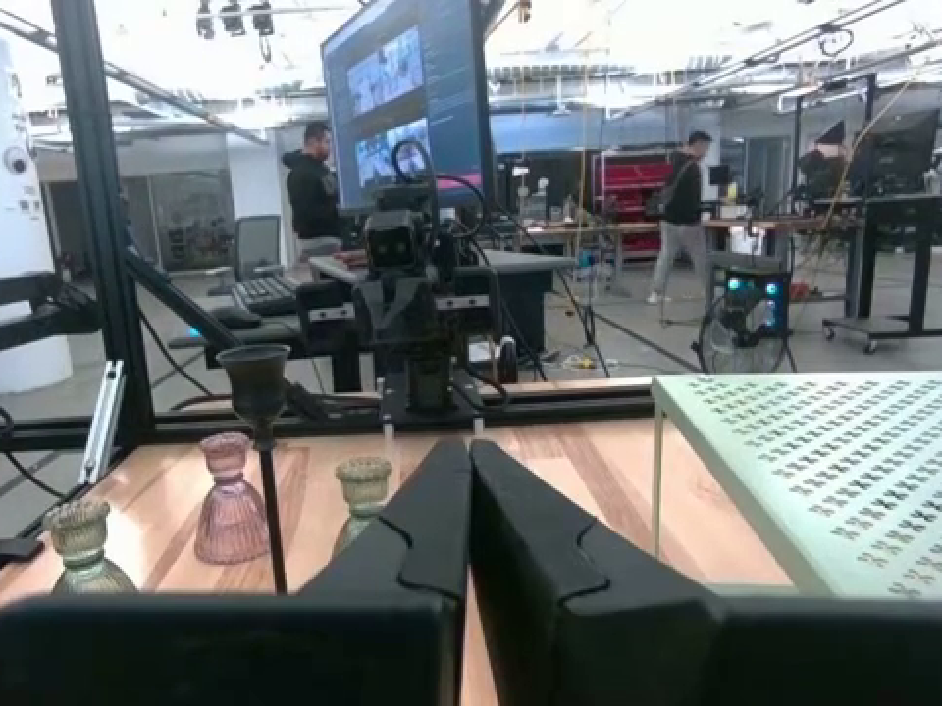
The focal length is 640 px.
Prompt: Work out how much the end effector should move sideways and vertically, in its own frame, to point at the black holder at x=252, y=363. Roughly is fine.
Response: It's 8 cm left and 4 cm down in the gripper's frame.

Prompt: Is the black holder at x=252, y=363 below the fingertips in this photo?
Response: No.

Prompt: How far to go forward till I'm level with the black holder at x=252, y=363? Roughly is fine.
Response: 15 cm along the approach axis.

